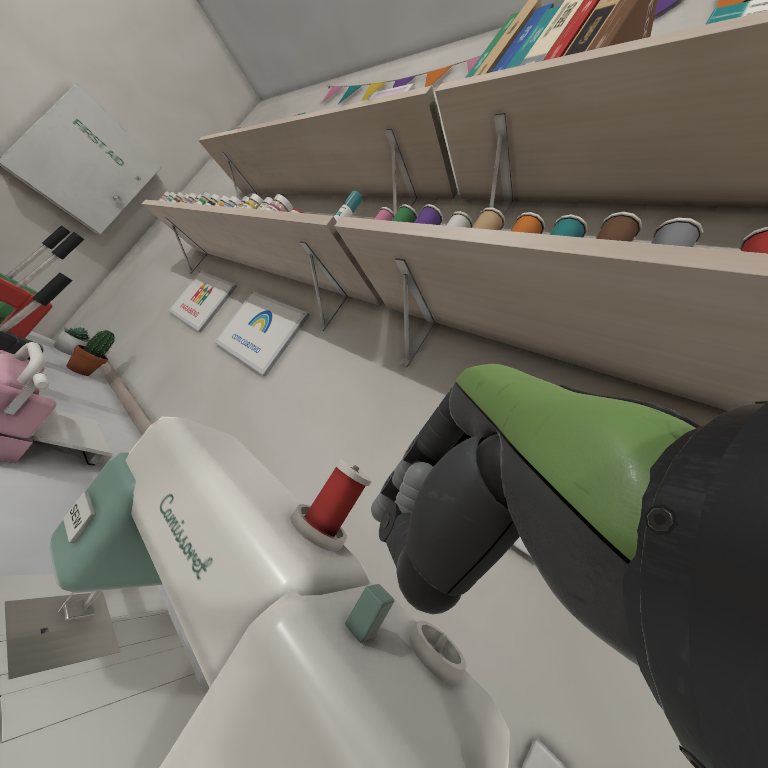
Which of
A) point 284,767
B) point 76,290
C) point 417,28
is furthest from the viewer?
point 76,290

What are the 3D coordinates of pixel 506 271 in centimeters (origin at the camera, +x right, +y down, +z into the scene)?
(15.0, -13.8, 38.2)

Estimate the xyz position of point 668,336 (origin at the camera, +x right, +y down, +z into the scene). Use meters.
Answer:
(0.301, -0.050, 0.330)

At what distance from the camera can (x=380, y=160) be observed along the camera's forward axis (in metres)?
0.782

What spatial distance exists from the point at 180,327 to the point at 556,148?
115.5cm

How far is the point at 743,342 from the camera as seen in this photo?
0.288 m

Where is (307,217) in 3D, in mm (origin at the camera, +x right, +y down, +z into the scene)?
(-140, -304, 569)

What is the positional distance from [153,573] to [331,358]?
1.619 ft

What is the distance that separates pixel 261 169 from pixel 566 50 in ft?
3.269

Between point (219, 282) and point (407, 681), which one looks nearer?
point (407, 681)

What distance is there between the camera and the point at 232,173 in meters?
1.217

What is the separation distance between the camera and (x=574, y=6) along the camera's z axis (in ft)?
1.736

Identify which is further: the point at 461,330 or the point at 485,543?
the point at 461,330

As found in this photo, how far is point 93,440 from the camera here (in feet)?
2.029

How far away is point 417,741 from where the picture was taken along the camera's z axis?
112 mm

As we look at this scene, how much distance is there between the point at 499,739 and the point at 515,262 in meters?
0.388

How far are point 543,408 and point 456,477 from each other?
1.16 inches

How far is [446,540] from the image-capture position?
0.284ft

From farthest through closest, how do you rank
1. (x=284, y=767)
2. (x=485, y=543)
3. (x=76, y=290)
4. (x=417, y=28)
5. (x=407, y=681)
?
(x=76, y=290) → (x=417, y=28) → (x=407, y=681) → (x=284, y=767) → (x=485, y=543)

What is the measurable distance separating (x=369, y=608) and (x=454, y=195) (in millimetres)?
849

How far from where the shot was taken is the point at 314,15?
51.94 inches

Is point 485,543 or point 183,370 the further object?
point 183,370

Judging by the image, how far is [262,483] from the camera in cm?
24.6
